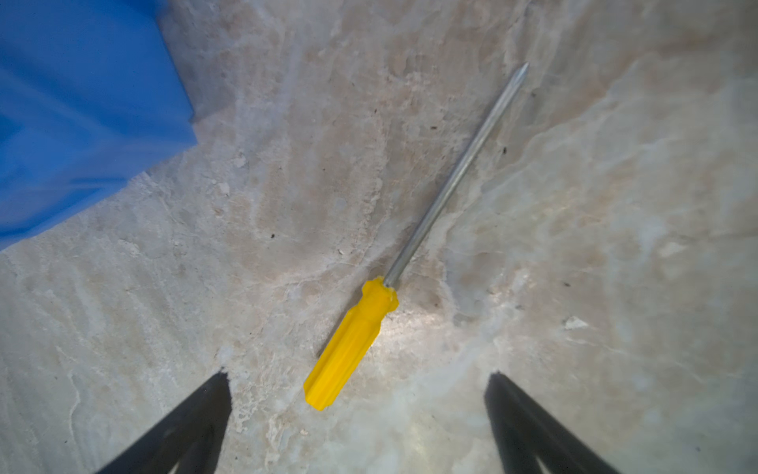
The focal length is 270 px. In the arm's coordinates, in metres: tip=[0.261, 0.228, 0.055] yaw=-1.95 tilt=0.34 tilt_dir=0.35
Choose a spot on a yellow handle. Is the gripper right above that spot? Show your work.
Yellow handle: pixel (356, 333)
Where the gripper would land: (375, 336)
Offset right in the image ~ -0.009 m
Offset up in the image ~ 0.001 m
Image right, in the arm's axes = (cos(yaw), sin(yaw)) = (cos(-1.95), sin(-1.95)) = (-0.370, -0.929)
Image up, in the arm's axes = (-sin(yaw), cos(yaw)) = (0.929, -0.370)
Move = offset right * image right + offset up * image up = -0.009 * (-0.370, -0.929) + 0.001 * (0.929, -0.370) = (0.004, 0.008) m
Target = tip + move = (0.261, 0.228) + (0.004, 0.008) = (0.265, 0.236) m
Length of the move = sqrt(0.004**2 + 0.008**2) = 0.009 m
Lined up (within 0.02 m)? 0.009 < 0.02, so yes
